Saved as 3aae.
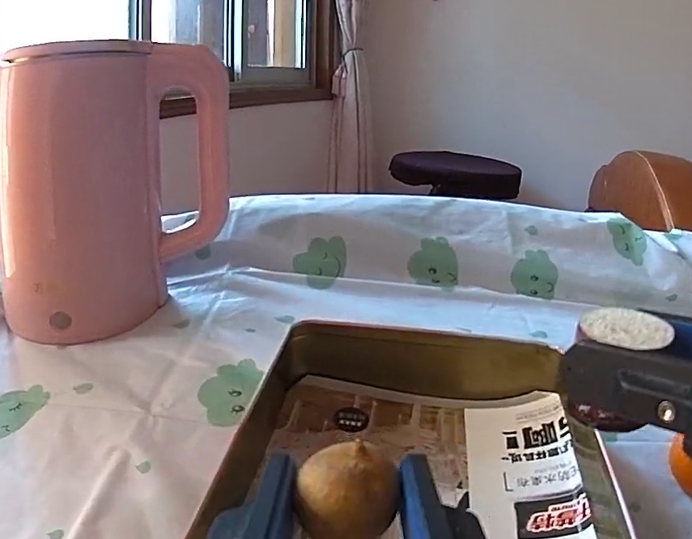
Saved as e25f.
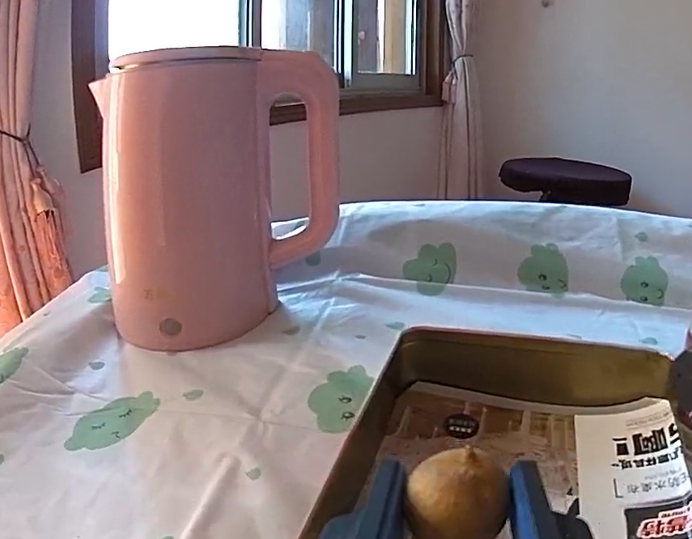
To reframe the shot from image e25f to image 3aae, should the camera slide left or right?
Right.
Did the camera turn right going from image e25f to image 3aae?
Yes.
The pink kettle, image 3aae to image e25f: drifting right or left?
Right.
